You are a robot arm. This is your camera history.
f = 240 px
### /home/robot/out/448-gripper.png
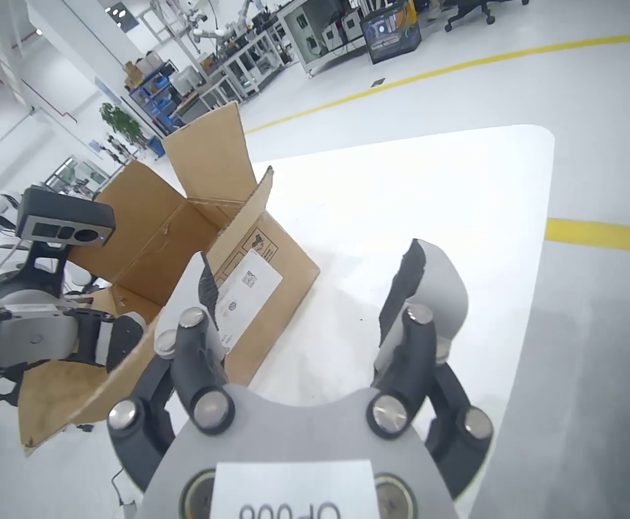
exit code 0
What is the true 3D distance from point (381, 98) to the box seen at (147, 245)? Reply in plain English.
The actual distance between point (381, 98) and the box seen at (147, 245) is close to 216.5 cm.
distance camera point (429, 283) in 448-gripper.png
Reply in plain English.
The range from the camera to point (429, 283) in 448-gripper.png is 8.1 cm.
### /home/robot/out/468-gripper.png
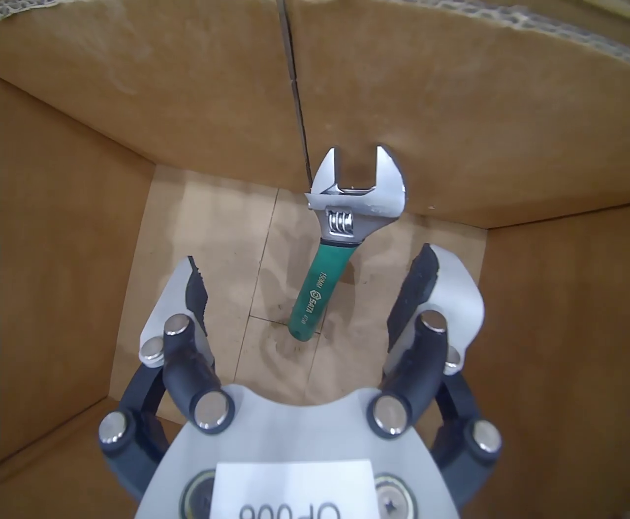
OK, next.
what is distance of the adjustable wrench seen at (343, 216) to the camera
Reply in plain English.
The adjustable wrench seen at (343, 216) is at a depth of 10.8 cm.
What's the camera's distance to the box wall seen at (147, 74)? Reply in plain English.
The depth of the box wall seen at (147, 74) is 8.0 cm.
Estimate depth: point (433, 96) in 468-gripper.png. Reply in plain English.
The distance from the camera to point (433, 96) in 468-gripper.png is 6.1 cm.
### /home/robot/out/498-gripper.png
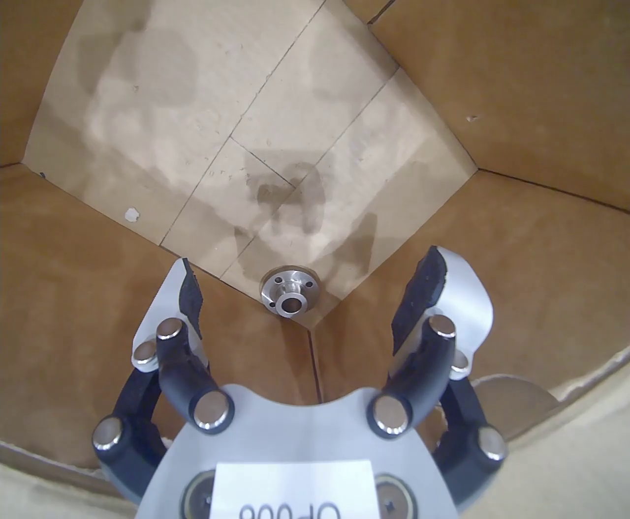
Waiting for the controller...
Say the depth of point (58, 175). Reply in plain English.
The camera depth at point (58, 175) is 16.4 cm.
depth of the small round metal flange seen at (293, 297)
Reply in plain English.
Measured from the camera, the small round metal flange seen at (293, 297) is 21.4 cm away.
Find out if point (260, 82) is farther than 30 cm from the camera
no
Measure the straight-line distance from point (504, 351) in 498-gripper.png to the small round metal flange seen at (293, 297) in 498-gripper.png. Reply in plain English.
The small round metal flange seen at (293, 297) in 498-gripper.png lies at a distance from point (504, 351) in 498-gripper.png of about 15.2 cm.
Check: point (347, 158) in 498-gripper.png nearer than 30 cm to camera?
yes
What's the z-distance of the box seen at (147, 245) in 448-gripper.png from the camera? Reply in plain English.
The box seen at (147, 245) in 448-gripper.png lies at roughly 48.7 cm from the camera.
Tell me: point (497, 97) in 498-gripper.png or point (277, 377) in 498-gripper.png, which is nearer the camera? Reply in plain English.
Checking point (497, 97) in 498-gripper.png against point (277, 377) in 498-gripper.png, the one with less depth is point (497, 97) in 498-gripper.png.
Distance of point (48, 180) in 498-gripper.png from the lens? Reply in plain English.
In camera coordinates, point (48, 180) in 498-gripper.png has a depth of 16.5 cm.
